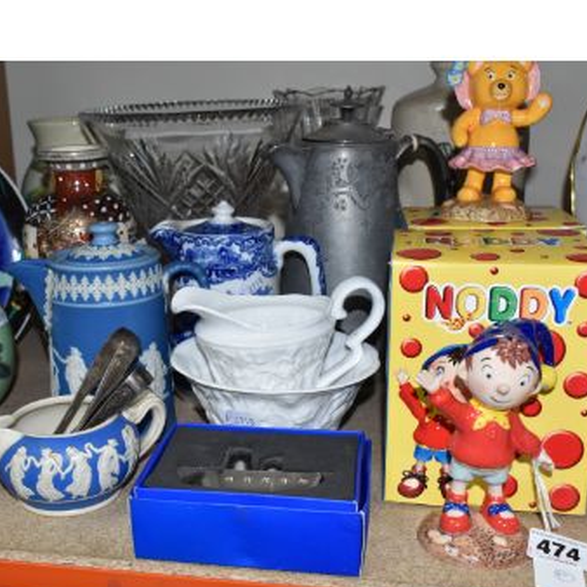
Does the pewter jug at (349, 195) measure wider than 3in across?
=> Yes
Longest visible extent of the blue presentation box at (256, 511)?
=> I'd guess 7.0in.
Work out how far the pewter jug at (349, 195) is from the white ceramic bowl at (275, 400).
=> Close to 8.7in.
